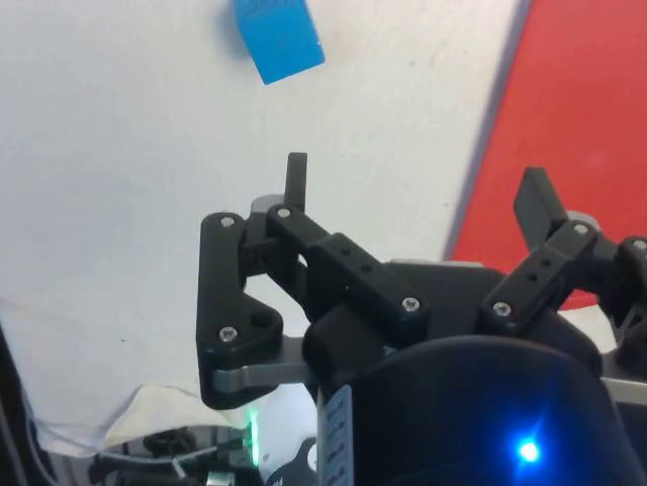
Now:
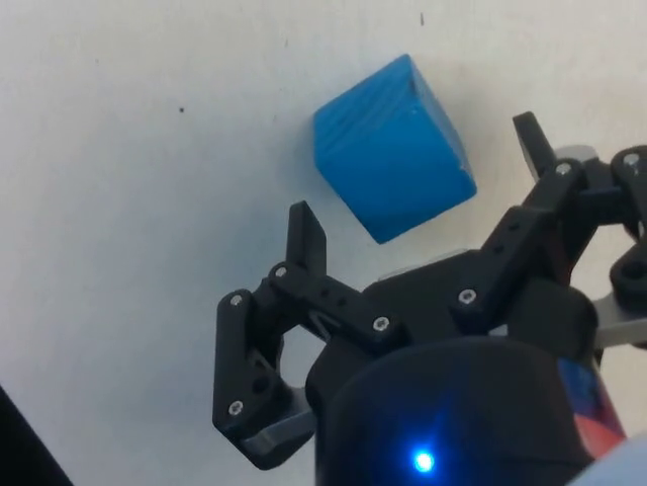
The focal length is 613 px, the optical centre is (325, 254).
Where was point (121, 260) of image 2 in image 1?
[74, 77]
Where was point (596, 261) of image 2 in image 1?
[385, 131]
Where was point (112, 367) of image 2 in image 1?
[44, 164]
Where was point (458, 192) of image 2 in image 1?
[314, 59]
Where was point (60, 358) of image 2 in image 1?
[2, 151]
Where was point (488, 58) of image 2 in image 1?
out of view
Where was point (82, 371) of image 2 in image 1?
[18, 164]
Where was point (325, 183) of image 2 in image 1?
[230, 46]
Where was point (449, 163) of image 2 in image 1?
[312, 39]
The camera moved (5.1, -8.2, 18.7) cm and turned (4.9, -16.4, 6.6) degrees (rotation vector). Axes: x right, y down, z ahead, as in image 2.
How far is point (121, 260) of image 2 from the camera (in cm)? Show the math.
In image 1: (74, 77)
Lens distortion: small
With the camera's turn undone = (74, 77) rotated by (-4.9, 16.4, -6.6) degrees = (251, 161)
Disparity in x = 251 - 121 = 130 px
Pixels from centre = 251 - 325 = -74 px
Depth = (focal length * move right - pixels from centre * move ahead) / disparity = (613 * 5.1 - (-74) * 18.7) / 130 = (3126.3 - (-1383.8)) / 130 = 4510.1 / 130 = 34.7 cm
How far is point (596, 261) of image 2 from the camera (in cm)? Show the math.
In image 1: (385, 131)
Lens distortion: small
With the camera's turn undone = (385, 131) rotated by (-4.9, 16.4, -6.6) degrees = (557, 162)
Disparity in y = 162 - 261 = -99 px
Pixels from centre = 162 - 254 = -92 px
Depth = (focal length * move down - pixels from centre * move ahead) / disparity = (613 * (-8.2) - (-92) * 18.7) / (-99) = (-5026.6 - (-1720.4)) / (-99) = -3306.2 / (-99) = 33.4 cm
